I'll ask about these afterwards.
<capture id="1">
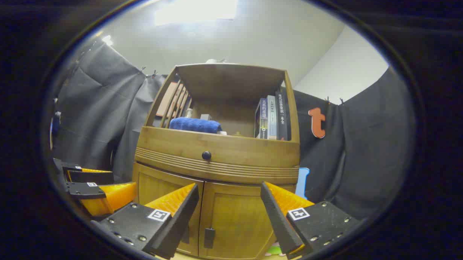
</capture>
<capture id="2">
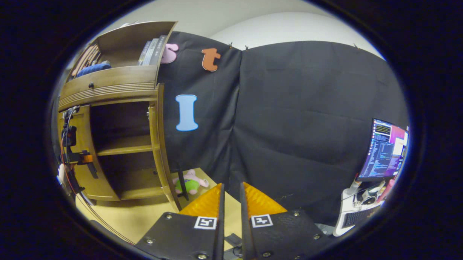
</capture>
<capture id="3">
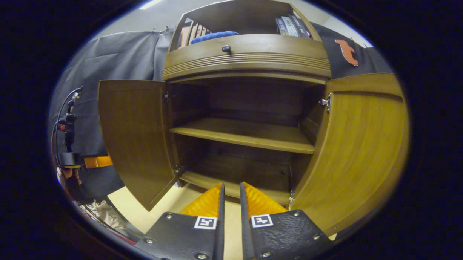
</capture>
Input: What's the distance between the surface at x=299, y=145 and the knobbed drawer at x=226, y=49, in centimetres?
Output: I'd say 31 centimeters.
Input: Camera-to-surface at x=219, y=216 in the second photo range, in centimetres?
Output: It's about 7 centimeters away.
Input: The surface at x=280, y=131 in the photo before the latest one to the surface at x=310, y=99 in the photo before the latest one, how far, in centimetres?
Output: Roughly 20 centimeters.
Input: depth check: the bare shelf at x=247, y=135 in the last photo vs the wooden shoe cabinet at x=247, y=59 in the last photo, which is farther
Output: The bare shelf, I'd say.
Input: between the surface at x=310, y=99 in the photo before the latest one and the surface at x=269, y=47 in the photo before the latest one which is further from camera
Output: That would be the surface at x=269, y=47 in the photo before the latest one.
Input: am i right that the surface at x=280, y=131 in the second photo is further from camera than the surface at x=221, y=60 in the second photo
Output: Nope.
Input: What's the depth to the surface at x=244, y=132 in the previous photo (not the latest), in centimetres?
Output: It's roughly 64 centimeters from the lens.
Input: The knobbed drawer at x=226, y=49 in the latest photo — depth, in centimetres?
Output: Maybe 22 centimeters.
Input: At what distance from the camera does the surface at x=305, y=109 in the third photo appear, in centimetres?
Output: 35 centimeters from the camera.
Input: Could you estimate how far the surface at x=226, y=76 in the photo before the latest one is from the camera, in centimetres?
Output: Around 69 centimeters.
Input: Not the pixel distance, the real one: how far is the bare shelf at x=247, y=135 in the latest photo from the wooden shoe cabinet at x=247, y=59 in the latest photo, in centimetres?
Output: Around 21 centimeters.
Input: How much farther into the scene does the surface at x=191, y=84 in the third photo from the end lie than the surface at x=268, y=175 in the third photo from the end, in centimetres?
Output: About 41 centimeters further away.
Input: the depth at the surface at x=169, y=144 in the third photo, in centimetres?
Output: It's roughly 37 centimeters from the lens.
